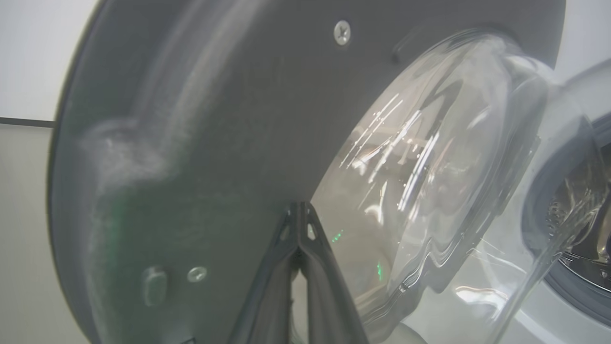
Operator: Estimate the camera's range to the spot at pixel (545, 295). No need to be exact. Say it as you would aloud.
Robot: thirty-five centimetres
